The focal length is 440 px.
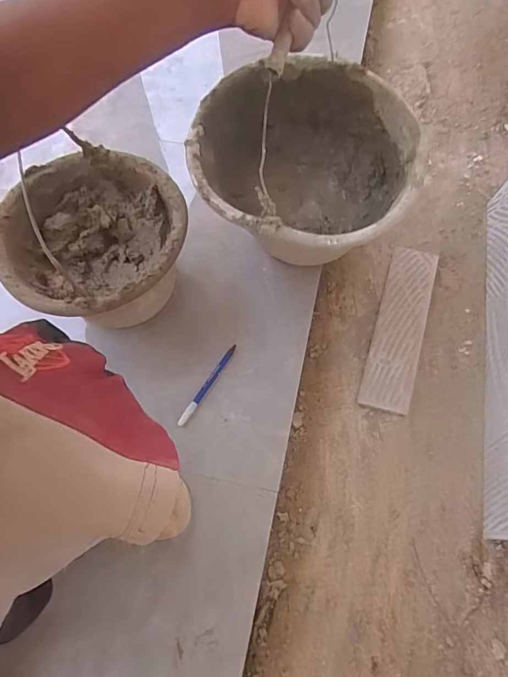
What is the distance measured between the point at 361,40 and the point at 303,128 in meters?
0.52

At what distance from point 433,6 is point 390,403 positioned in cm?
102.8

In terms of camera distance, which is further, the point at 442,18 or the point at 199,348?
the point at 442,18

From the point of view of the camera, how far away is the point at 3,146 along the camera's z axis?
1.182 feet

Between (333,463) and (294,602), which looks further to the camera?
(333,463)

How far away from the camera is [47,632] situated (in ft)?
1.78

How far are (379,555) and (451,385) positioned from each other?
28.5 centimetres

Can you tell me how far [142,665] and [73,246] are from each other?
0.56 m

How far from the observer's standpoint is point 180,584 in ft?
1.85

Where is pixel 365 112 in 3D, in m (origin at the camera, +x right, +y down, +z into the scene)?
(0.154, -0.311, 0.617)

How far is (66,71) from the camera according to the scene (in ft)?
1.07

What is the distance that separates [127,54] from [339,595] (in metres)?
0.64

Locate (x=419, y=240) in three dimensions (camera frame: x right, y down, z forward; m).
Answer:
(0.305, -0.179, 0.804)

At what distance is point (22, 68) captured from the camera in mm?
314

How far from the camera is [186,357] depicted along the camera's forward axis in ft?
2.25

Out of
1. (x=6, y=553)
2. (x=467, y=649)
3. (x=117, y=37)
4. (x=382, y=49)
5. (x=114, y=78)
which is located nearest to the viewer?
(x=6, y=553)

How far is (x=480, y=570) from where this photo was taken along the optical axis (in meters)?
0.58

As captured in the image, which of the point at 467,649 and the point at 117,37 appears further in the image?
the point at 467,649

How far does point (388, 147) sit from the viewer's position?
24.82 inches

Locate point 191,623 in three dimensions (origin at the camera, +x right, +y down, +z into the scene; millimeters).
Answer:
(-78, 356, 539)

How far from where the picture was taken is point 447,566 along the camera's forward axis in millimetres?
584

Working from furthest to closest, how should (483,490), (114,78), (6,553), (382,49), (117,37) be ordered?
(382,49) → (483,490) → (114,78) → (117,37) → (6,553)

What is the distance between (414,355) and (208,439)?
0.36 m
